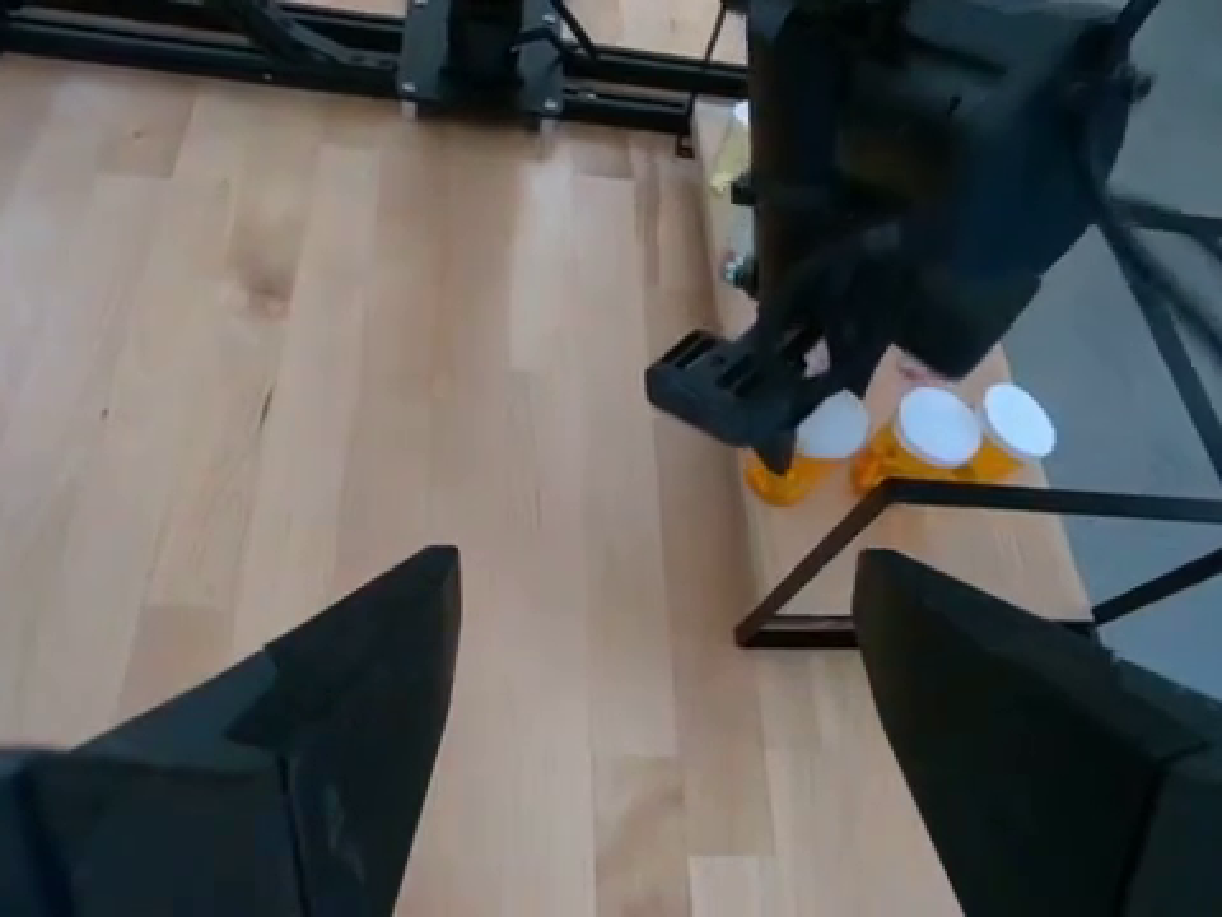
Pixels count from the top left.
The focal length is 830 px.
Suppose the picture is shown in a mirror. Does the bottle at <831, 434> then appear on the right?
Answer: no
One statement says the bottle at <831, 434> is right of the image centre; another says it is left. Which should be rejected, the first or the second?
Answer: the second
